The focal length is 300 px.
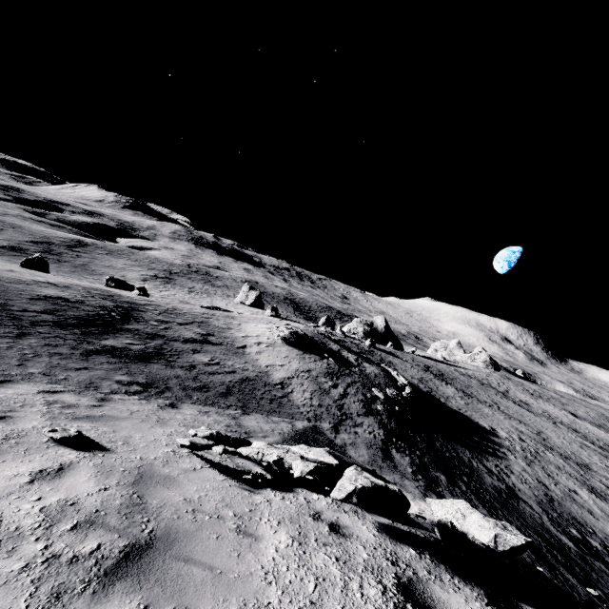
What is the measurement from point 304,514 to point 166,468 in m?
2.46

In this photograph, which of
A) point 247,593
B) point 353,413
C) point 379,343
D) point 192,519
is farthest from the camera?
point 379,343

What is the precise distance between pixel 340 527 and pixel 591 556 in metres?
18.2

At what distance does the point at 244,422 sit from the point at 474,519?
7.34 m

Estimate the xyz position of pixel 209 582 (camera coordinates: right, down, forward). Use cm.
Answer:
(-100, 294, 321)

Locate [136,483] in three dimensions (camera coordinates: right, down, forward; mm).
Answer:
(-2484, 2653, 4504)

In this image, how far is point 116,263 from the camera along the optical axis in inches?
2505

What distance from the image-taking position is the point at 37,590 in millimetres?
2584

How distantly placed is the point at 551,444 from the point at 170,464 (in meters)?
40.9

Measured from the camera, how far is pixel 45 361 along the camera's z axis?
9258 millimetres

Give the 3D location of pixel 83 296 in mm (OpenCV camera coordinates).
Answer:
(-13260, -485, 18250)

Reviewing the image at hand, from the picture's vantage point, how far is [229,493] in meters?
5.20

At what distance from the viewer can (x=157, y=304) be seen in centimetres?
2419

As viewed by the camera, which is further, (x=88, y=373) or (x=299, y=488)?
(x=88, y=373)

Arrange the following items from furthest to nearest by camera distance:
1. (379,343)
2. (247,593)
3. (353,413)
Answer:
(379,343), (353,413), (247,593)

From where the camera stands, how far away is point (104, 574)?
2.88m

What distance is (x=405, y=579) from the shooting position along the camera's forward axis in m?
3.74

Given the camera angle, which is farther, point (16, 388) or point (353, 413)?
point (353, 413)

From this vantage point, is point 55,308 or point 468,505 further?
point 55,308

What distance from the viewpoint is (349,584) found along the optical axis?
3572 millimetres

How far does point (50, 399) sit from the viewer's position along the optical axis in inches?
271

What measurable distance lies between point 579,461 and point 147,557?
41364mm

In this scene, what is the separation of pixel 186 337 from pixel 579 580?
20.5 meters
